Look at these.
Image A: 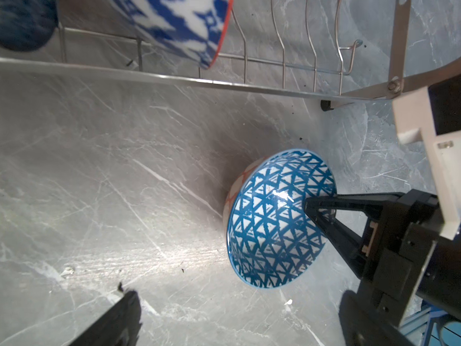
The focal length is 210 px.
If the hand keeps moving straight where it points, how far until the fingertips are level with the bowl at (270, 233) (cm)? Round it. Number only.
11
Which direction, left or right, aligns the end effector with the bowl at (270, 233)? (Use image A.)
right
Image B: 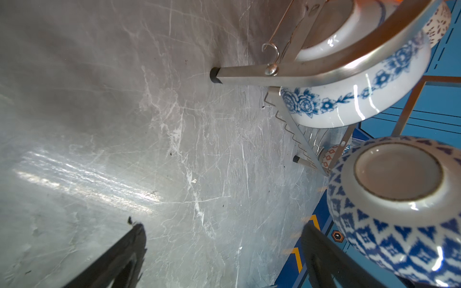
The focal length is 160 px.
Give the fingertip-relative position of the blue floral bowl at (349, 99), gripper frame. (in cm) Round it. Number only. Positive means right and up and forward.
10, 6, 6
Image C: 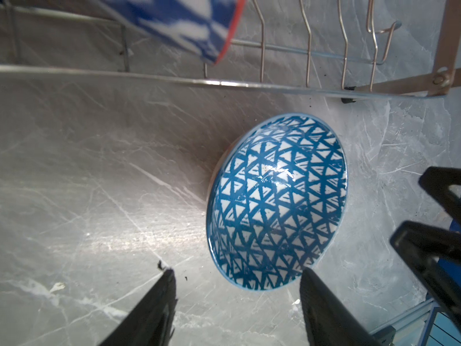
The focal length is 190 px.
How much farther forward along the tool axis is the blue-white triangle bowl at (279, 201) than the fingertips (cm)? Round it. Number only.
8
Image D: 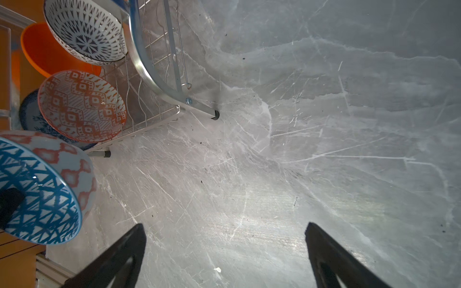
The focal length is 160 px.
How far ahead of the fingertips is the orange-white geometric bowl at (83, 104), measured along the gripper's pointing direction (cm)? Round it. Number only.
24
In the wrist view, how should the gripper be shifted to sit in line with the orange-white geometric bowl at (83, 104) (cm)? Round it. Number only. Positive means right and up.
-26, 1
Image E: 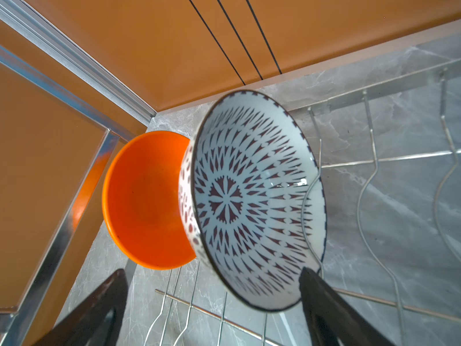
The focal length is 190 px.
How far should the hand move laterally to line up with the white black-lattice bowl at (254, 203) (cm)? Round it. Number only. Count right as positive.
3
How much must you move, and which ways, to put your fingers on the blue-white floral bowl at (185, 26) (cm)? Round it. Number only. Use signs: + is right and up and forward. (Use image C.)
-1, 9, -1
